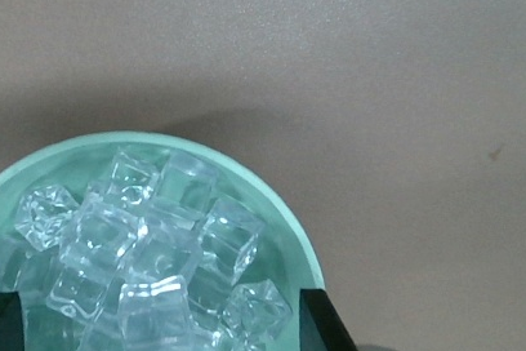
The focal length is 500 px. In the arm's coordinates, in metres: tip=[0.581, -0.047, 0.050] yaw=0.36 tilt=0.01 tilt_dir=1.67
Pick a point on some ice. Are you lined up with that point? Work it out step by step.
Ice: at (155, 315)
Going straight down, the gripper lands at: (164, 269)
Offset right in the picture ≈ -0.004 m
Offset up in the picture ≈ -0.019 m
Picture right, in the arm's axes = (cos(yaw), sin(yaw)) = (cos(0.36), sin(0.36)) = (0.936, 0.352)
Picture up, in the arm's axes = (-sin(yaw), cos(yaw)) = (-0.352, 0.936)
Move = offset right * picture right + offset up * picture up = -0.004 * (0.936, 0.352) + (-0.019) * (-0.352, 0.936) = (0.003, -0.019) m
New position = tip + move = (0.581, -0.047) + (0.003, -0.019) = (0.584, -0.066) m
Distance to move = sqrt(0.003^2 + (-0.019)^2) = 0.019 m
Lined up (within 0.02 m)? 0.019 < 0.02, so yes
